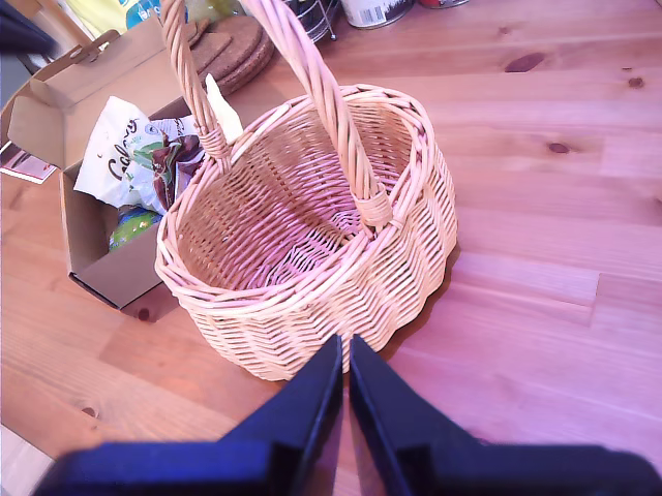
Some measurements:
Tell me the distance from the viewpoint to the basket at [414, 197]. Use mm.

285 mm

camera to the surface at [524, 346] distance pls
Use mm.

319 mm

